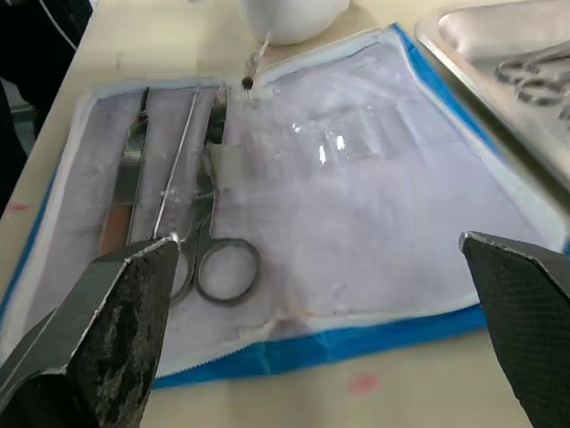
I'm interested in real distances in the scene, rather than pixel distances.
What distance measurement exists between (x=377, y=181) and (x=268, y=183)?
41 millimetres

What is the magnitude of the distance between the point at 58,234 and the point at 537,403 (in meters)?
0.15

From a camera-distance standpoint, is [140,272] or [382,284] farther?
[382,284]

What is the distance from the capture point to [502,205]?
0.445 ft

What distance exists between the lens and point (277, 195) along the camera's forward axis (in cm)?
15.4

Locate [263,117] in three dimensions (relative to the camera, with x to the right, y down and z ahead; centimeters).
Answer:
(-1.0, -4.5, 18.9)

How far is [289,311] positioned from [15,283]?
0.10 metres

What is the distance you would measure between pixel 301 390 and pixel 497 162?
105 mm

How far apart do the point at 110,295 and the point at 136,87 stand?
0.590 ft

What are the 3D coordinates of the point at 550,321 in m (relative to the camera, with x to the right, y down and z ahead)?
(0.044, 0.018, 0.067)

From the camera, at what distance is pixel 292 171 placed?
163 millimetres

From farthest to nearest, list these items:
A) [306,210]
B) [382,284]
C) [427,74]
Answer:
[427,74]
[306,210]
[382,284]

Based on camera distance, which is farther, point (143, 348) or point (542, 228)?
point (542, 228)

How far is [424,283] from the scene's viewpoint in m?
0.12

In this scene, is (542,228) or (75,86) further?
(75,86)

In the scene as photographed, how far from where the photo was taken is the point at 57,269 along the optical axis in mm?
138

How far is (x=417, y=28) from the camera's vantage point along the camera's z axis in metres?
0.24

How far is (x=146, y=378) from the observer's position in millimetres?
75

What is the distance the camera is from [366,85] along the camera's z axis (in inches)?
7.41

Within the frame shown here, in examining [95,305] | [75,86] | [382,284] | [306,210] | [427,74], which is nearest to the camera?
[95,305]

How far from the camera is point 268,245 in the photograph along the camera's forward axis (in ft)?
0.46

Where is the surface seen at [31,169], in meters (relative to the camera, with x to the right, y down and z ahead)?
(-0.116, -0.021, 0.185)

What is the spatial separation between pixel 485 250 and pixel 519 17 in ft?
0.73
